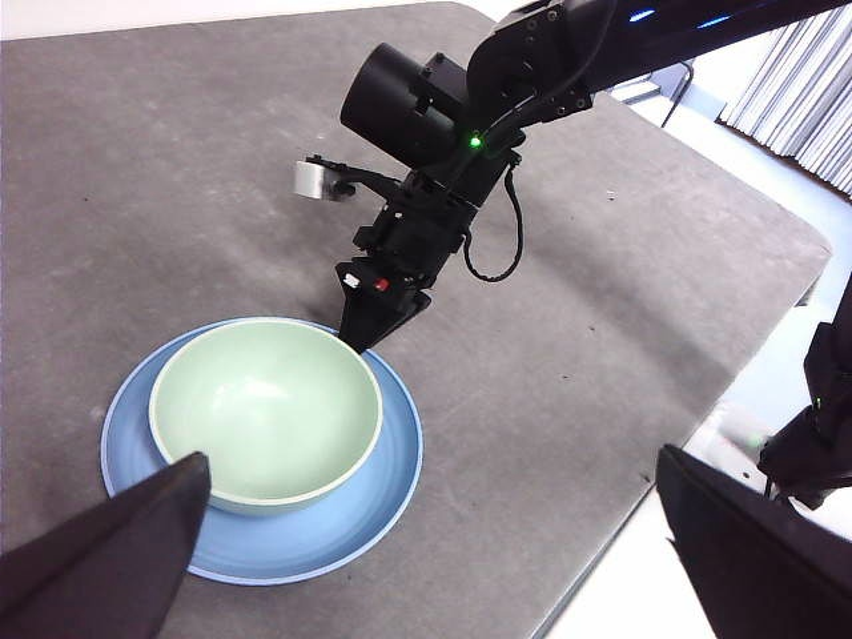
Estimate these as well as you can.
In photo terms, if a rope tied to the bowl @ (270, 396) is pulled leftwards, does the bowl @ (270, 396) move toward the centre or away from the centre?
Away from the centre.
Where would you grab the bowl @ (270, 396), its right or left side, to pull it in toward the middle of the image?
Right.
